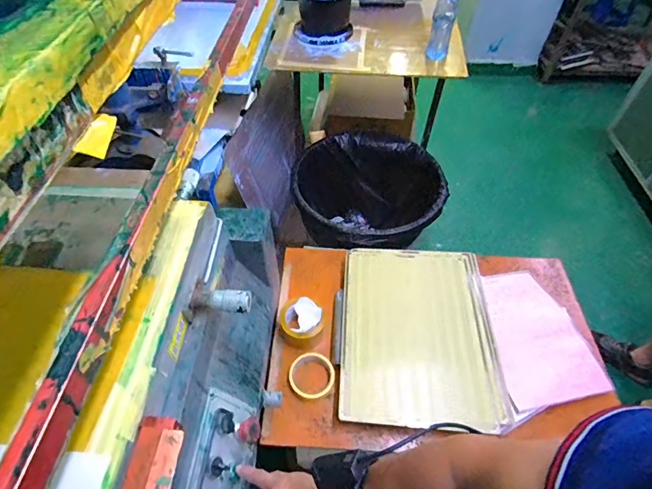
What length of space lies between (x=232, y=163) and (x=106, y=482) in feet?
3.880

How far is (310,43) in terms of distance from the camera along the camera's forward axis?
4.563 ft

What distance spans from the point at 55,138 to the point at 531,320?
0.966 m

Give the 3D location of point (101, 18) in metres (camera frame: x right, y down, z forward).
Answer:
(-0.138, -0.140, 0.234)

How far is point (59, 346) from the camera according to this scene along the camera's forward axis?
0.559 ft

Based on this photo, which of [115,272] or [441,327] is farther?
[441,327]

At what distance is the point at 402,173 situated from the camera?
5.100 ft

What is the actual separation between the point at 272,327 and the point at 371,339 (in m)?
0.218

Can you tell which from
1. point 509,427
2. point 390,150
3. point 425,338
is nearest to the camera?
point 509,427

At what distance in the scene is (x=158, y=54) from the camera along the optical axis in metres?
1.129

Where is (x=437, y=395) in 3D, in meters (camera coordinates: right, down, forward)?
(0.220, 0.296, 0.801)

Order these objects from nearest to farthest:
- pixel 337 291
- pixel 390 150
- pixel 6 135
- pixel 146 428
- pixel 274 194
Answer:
pixel 6 135 → pixel 146 428 → pixel 337 291 → pixel 390 150 → pixel 274 194

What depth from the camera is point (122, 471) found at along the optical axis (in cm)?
44.5

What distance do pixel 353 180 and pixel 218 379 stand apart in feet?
3.642

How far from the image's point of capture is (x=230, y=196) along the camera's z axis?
70.39 inches

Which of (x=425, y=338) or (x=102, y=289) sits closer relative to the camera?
(x=102, y=289)

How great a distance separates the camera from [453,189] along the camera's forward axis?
215.5cm

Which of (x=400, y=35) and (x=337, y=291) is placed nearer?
(x=337, y=291)

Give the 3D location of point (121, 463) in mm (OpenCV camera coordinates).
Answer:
(-229, 244, 446)

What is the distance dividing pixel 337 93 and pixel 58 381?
2059mm

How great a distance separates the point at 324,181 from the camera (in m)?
1.611

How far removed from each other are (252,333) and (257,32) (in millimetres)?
1121

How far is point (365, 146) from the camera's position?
1.536 metres
